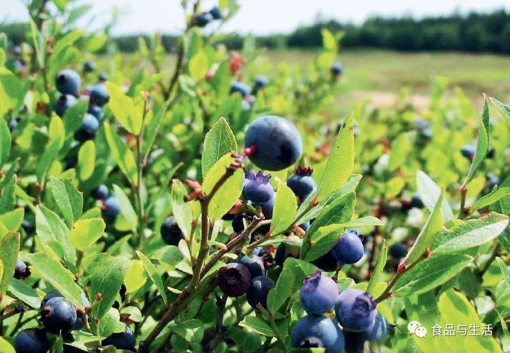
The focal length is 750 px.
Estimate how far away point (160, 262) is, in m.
0.165
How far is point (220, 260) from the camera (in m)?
0.158
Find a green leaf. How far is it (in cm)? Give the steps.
Pixel: (338, 161)
Endpoints: (321, 199), (352, 114)
Size in pixels = √((352 - 321)² + (199 - 114)²) = 90 px
Actual size ≈ 1.8 cm
Depth = focal length × actual size / size in pixels = 750 × 1.8 / 90 = 15.0 cm
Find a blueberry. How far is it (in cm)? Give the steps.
Pixel: (273, 143)
Endpoints: (248, 126), (297, 159)
Size in pixels = √((297 - 248)² + (159 - 126)²) = 59 px
Actual size ≈ 1.1 cm
Depth = focal length × actual size / size in pixels = 750 × 1.1 / 59 = 14.0 cm
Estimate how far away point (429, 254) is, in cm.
15.1
